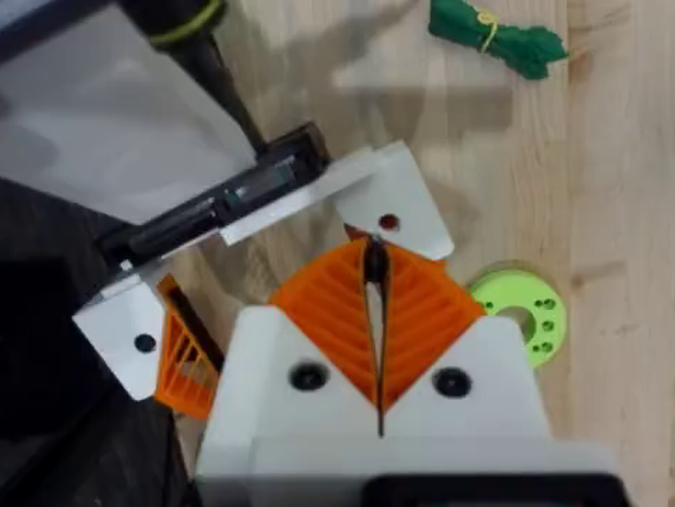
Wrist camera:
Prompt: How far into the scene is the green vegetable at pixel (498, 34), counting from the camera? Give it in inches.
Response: 14.4in

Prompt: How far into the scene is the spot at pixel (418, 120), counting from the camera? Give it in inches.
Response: 15.8in

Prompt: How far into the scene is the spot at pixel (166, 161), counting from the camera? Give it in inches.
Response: 7.3in

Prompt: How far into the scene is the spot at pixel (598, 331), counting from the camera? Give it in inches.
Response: 17.4in

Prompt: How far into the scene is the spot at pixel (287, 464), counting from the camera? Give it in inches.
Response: 3.8in

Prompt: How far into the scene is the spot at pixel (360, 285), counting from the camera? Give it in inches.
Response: 6.0in

